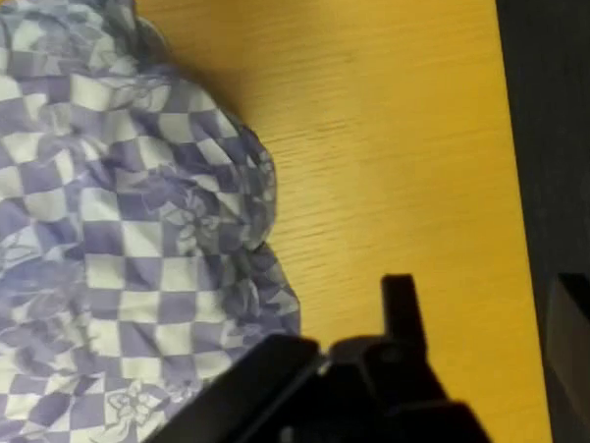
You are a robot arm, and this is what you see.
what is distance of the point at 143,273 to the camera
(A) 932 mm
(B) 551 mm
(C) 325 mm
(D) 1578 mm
(C) 325 mm
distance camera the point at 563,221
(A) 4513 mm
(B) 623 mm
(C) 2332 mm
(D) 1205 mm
(D) 1205 mm
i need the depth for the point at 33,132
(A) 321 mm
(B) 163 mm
(A) 321 mm
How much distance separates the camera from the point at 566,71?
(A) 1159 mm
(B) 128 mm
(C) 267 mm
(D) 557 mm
(A) 1159 mm
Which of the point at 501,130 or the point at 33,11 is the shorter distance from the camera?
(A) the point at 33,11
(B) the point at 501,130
(A) the point at 33,11
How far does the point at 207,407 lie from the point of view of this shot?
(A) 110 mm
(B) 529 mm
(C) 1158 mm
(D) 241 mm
(A) 110 mm
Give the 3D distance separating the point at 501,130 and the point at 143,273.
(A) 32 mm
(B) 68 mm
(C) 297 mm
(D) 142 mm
(C) 297 mm
